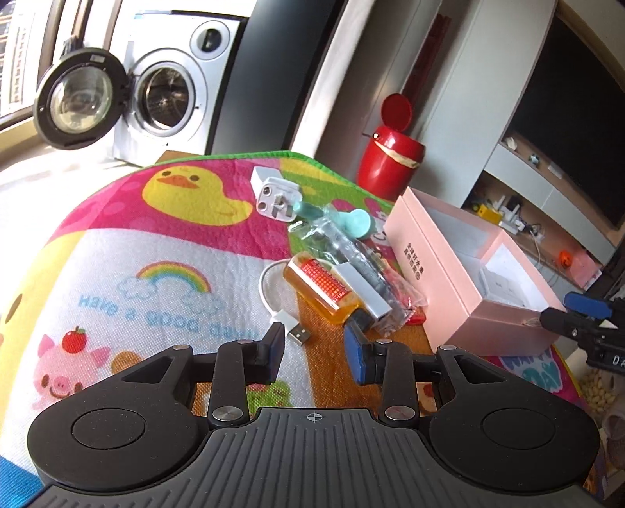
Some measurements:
> 10 centimeters: is the white adapter at column 365, row 291 farther than that from the camera?
yes
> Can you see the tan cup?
no
> Give the pixel coordinates of the mat.
column 116, row 250
> Where along the depth axis is the point at column 497, row 310, counting from the camera? Round it.
20 centimeters
> Is the orange bottle at column 324, row 287 located more distant from the camera compared to the point at column 247, row 72?
no
